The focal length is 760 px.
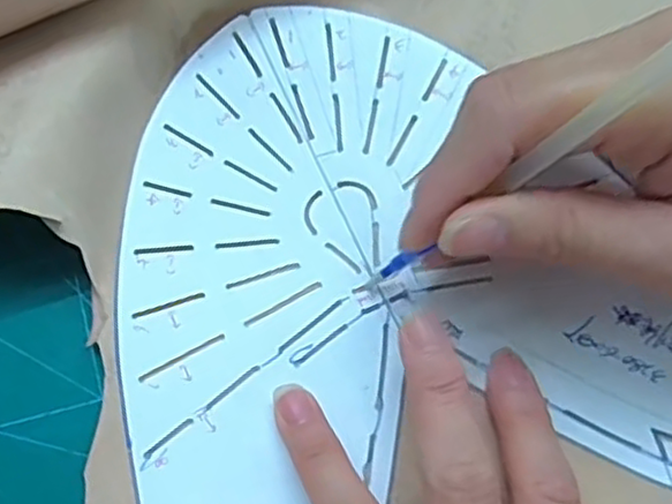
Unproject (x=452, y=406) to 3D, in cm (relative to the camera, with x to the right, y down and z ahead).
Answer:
(3.2, 4.3, 21.0)

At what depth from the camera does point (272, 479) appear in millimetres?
225

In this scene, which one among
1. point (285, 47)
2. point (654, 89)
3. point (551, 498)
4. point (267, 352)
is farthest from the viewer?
point (285, 47)

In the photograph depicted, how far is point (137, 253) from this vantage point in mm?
243

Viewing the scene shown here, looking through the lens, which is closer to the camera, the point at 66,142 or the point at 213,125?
the point at 66,142

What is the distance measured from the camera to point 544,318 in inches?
9.83

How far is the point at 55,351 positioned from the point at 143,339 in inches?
1.13

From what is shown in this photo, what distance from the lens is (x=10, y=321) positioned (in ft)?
0.771

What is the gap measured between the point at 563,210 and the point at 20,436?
17.0 cm

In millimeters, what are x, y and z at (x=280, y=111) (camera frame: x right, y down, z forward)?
(-20, -46, 265)

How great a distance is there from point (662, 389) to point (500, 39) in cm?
12.8

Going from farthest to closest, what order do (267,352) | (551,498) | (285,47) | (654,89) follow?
(285,47) > (267,352) > (551,498) > (654,89)

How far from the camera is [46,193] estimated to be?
223 mm

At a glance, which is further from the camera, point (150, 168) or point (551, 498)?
point (150, 168)

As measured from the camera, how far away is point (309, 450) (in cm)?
21.6

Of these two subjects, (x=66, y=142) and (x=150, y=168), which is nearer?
(x=66, y=142)

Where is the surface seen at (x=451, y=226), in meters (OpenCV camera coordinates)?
(0.029, -0.006, 0.203)

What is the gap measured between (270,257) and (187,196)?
0.034 m

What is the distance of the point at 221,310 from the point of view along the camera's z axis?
0.241 metres

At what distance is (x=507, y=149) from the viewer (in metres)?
0.196

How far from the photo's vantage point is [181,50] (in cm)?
26.7

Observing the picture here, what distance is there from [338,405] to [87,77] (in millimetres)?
128

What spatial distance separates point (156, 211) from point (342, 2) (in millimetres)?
102
